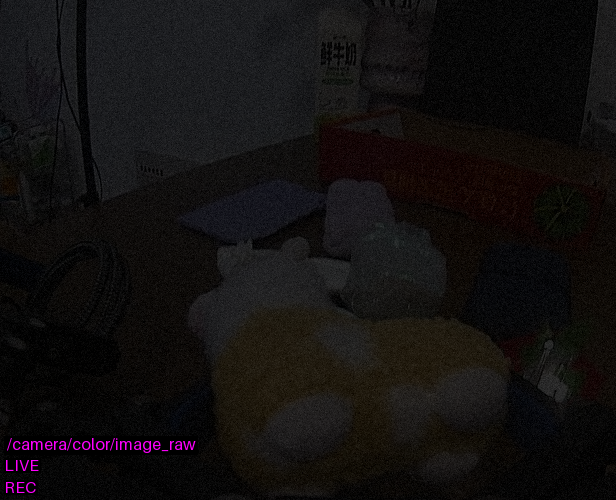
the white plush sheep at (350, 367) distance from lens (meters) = 0.11
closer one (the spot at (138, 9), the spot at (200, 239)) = spot at (200, 239)
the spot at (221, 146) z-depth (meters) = 1.11
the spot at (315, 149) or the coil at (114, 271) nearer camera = coil at (114, 271)
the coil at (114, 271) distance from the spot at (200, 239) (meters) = 0.19
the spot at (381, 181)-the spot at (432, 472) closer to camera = spot at (432, 472)
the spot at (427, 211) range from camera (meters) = 0.46
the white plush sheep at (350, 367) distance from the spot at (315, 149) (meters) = 0.60
